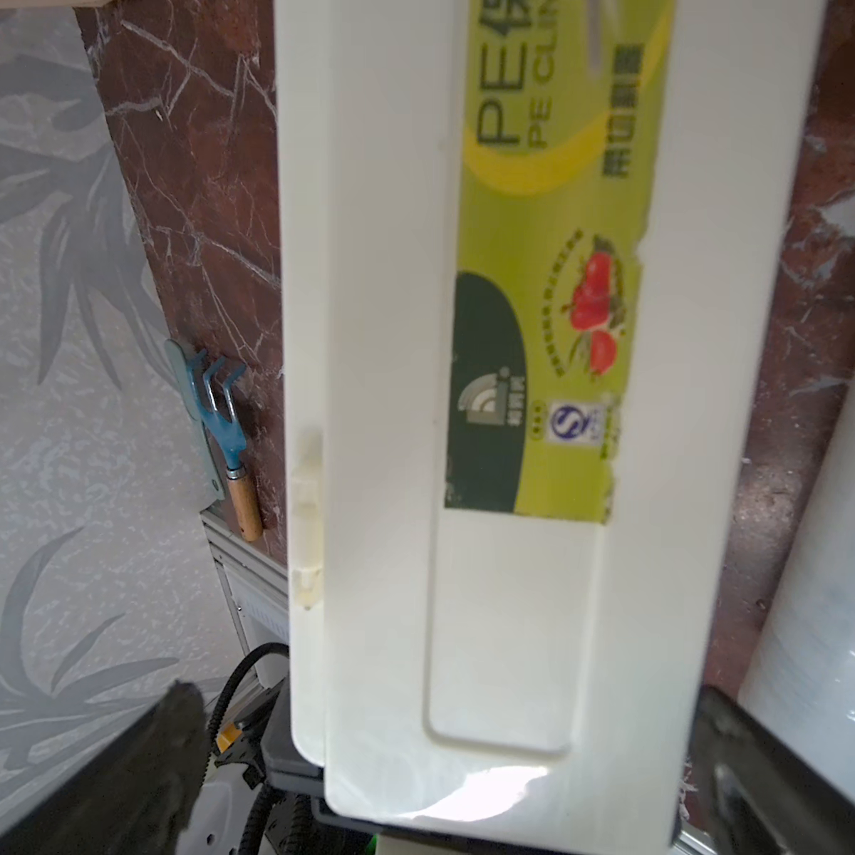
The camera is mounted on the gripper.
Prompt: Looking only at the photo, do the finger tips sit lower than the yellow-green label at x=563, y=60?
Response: Yes

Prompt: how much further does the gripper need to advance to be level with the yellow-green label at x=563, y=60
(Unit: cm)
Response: 1.9 cm

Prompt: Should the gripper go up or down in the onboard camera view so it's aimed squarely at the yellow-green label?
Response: Up

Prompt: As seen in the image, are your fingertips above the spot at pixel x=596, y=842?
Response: Yes

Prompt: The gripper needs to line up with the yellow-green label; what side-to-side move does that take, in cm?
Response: Right 1.2 cm

